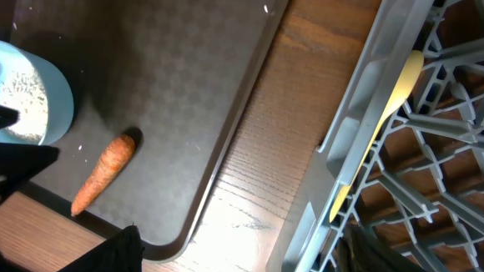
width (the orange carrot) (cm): 2.1
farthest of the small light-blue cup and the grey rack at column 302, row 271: small light-blue cup
